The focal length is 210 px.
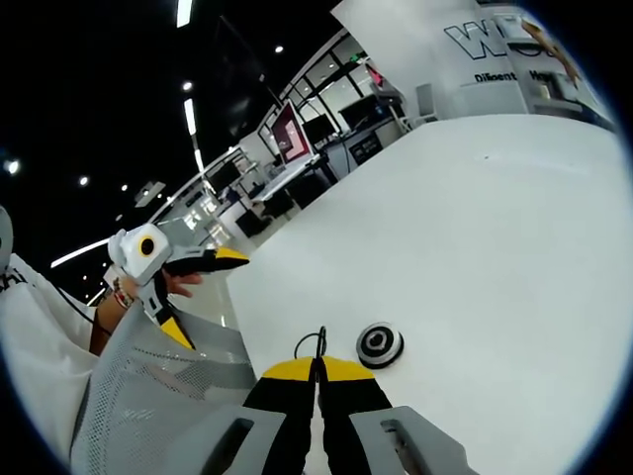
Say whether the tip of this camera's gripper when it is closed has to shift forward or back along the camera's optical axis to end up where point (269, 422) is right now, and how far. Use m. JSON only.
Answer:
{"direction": "back", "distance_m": 0.080}

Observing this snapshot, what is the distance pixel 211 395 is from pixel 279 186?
2.060ft

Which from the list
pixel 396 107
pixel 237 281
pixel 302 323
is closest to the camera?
pixel 302 323

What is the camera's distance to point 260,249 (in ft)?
1.932

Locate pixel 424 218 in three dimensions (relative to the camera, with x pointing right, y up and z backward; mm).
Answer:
(166, 56, -293)

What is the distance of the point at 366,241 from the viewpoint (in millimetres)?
331

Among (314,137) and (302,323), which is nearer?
(302,323)

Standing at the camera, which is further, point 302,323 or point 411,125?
point 411,125

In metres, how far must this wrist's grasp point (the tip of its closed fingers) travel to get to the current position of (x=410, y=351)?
0.090

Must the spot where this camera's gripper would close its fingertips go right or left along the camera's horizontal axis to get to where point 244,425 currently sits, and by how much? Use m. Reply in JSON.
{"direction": "left", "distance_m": 0.027}

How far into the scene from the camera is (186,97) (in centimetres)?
177.3

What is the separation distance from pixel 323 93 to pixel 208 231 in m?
4.219

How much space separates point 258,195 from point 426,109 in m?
2.029

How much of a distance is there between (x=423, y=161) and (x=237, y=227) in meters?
3.828

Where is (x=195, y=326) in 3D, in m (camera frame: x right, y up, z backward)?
(-0.202, -0.118, -0.287)

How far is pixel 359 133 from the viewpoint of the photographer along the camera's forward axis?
1925mm

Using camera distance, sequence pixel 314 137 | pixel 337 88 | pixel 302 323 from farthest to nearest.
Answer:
pixel 337 88 → pixel 314 137 → pixel 302 323

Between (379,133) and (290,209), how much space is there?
2.091 meters

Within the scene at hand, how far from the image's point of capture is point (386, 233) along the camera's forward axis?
321 millimetres

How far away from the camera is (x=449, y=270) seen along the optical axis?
0.199 metres

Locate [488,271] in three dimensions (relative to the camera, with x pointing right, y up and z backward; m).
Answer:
(0.177, -0.018, -0.165)

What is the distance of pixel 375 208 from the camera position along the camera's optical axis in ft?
1.332

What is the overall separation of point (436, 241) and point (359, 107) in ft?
11.109

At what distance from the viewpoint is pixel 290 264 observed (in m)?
0.418

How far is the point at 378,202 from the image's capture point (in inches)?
16.59

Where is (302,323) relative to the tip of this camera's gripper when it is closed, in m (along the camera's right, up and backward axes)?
(-0.026, -0.030, -0.142)

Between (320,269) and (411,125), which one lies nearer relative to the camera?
(320,269)
